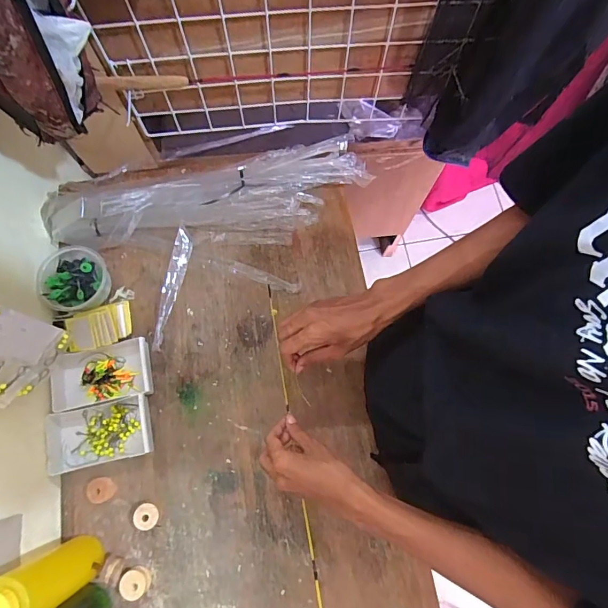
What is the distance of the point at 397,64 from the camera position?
63.8 cm

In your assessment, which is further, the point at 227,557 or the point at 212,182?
the point at 212,182

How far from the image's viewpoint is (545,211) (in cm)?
32.2

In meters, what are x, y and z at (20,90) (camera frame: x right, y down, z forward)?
(-0.301, -0.226, 0.435)

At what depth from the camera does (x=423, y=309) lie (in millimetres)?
487

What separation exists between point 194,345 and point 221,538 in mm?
275

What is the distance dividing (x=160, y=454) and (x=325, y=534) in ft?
0.856

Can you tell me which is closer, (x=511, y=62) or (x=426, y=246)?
(x=511, y=62)

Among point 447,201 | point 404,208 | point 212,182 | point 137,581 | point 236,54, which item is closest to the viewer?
point 137,581

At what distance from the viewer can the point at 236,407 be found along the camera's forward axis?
61.4 centimetres

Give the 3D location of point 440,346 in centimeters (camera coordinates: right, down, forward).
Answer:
(13.9, 4.3, 41.8)

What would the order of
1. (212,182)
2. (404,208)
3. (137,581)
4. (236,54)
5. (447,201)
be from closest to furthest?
(137,581) < (236,54) < (212,182) < (404,208) < (447,201)

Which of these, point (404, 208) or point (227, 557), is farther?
point (404, 208)

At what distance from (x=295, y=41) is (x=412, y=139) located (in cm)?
33.4

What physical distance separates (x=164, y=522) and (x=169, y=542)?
0.027 metres

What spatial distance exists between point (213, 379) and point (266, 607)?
1.019ft

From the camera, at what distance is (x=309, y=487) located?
1.531ft

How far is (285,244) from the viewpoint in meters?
0.683

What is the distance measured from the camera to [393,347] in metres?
0.521

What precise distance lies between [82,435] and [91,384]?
7.3 centimetres

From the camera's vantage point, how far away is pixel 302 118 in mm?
739

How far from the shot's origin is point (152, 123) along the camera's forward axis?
2.318 feet

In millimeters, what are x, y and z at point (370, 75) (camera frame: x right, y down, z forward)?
(106, -364, 652)
